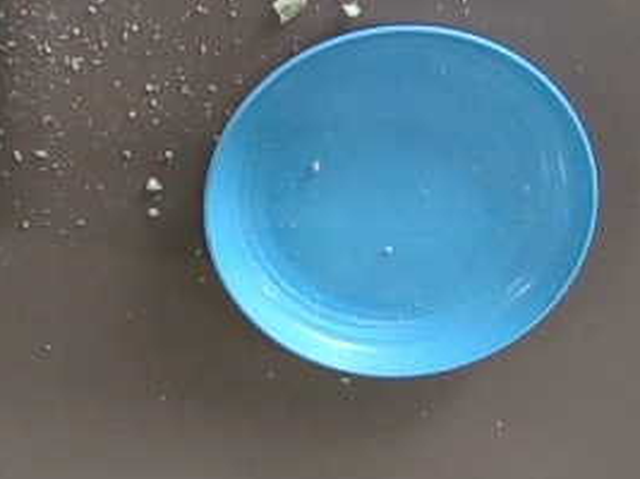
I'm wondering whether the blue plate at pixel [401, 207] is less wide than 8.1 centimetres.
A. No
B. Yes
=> A
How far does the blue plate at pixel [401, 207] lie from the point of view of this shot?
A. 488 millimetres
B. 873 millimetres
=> A
